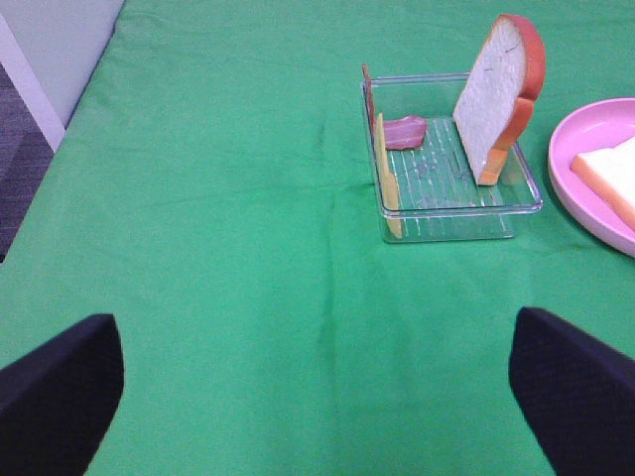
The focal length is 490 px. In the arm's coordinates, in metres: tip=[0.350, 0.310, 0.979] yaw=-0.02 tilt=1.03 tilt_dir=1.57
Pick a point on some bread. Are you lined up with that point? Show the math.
Bread: at (494, 104)
Spot straight below the gripper: below the picture
Offset right in the picture ~ 0.160 m
Offset up in the picture ~ 0.304 m
Picture right, in the arm's axes = (cos(yaw), sin(yaw)) = (cos(-0.02), sin(-0.02)) = (1.000, -0.020)
Picture up, in the arm's axes = (-sin(yaw), cos(yaw)) = (0.020, 1.000)
Move = offset right * picture right + offset up * picture up = 0.160 * (1.000, -0.020) + 0.304 * (0.020, 1.000) = (0.166, 0.301) m
New position = tip + move = (0.350, 0.310) + (0.166, 0.301) = (0.516, 0.611) m
Length of the move = sqrt(0.166**2 + 0.301**2) = 0.344 m
Lined up (within 0.02 m)? 0.344 >= 0.02, so no
